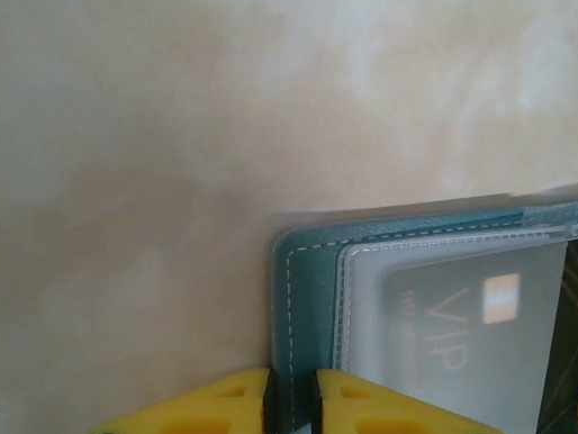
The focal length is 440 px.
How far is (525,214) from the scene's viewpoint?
101 mm

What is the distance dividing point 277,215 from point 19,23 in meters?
0.049

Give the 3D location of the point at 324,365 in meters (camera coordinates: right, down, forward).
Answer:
(0.007, 0.031, 0.091)

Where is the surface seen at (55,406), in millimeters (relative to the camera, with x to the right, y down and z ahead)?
(-42, 34, 79)

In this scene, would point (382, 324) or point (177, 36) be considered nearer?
point (177, 36)

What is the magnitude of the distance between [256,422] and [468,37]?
0.080 m

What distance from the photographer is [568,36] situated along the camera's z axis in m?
0.094

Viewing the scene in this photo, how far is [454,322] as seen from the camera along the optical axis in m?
0.099

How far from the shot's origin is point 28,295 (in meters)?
0.072

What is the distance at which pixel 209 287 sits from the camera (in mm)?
82

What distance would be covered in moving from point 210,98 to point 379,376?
6.8cm

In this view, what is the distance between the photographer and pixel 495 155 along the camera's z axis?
0.096 meters

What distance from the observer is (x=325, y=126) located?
8.1cm

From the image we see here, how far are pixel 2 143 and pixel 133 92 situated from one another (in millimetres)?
20

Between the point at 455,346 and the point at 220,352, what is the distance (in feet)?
0.177

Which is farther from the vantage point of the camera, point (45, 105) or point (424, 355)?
point (424, 355)

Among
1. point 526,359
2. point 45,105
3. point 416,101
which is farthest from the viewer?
point 526,359

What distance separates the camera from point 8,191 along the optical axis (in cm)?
6.7

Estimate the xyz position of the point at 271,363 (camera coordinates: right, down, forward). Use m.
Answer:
(-0.004, 0.030, 0.091)

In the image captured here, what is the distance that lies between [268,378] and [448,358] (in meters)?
0.044

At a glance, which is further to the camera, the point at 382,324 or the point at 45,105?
the point at 382,324

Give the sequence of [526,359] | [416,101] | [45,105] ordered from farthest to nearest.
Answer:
1. [526,359]
2. [416,101]
3. [45,105]

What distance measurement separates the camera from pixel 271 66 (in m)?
0.075
